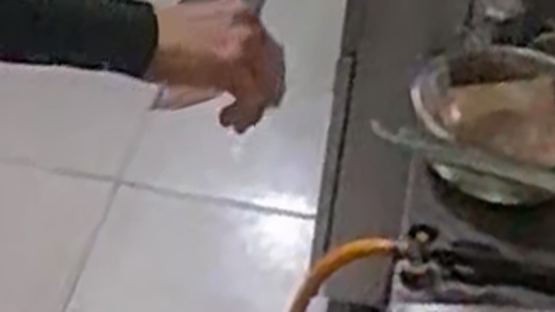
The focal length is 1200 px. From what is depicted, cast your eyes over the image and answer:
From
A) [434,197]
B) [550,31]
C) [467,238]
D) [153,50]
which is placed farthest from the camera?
[550,31]

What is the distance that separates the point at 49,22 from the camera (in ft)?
2.454

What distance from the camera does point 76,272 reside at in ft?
8.650

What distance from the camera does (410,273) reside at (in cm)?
125.9

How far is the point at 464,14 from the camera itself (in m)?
1.626

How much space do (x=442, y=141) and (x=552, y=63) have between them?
21.3 centimetres

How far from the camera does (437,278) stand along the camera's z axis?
124.5cm

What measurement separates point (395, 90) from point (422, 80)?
0.831 ft

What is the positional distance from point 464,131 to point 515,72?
0.126 meters

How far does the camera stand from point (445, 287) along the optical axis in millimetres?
1254

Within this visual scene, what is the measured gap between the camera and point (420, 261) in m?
1.252

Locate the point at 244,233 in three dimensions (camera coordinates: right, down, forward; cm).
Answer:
(-6.6, 15.4, 241.2)

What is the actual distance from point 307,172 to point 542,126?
91.3 centimetres

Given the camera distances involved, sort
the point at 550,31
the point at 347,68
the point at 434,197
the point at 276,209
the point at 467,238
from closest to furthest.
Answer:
1. the point at 467,238
2. the point at 434,197
3. the point at 550,31
4. the point at 347,68
5. the point at 276,209

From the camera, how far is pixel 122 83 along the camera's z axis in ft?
8.087

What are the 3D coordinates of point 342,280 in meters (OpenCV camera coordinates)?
(0.105, 0.202, 1.973)

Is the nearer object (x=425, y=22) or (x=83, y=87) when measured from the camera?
(x=425, y=22)

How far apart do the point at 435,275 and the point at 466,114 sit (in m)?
0.249

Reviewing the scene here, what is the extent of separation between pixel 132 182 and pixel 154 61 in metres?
1.624

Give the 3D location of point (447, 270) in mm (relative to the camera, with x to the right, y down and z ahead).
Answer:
(173, 116, 1250)

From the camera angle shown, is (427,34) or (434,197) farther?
(427,34)

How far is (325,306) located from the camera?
80.88 inches

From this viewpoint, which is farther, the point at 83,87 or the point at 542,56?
the point at 83,87
